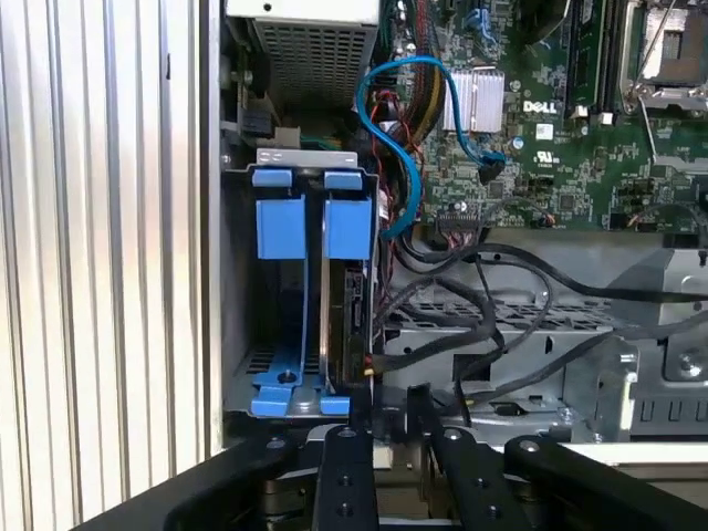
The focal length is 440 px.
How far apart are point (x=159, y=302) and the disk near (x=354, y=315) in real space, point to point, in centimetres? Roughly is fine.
The Euclidean distance from point (x=159, y=302) to the disk near (x=354, y=315) measures 20 cm.
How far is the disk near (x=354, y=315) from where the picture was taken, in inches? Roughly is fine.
The range from the camera to the disk near (x=354, y=315) is 8 in.
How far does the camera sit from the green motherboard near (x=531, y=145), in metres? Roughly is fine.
Relative to the camera, the green motherboard near (x=531, y=145) sits at a depth of 0.34 m.
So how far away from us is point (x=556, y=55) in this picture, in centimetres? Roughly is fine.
Point (x=556, y=55) appears at a camera distance of 33 cm.
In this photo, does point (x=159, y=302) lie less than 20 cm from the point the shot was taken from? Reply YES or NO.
NO
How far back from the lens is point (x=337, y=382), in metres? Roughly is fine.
Seen from the camera, point (x=337, y=382) lies at a depth of 0.21 m.
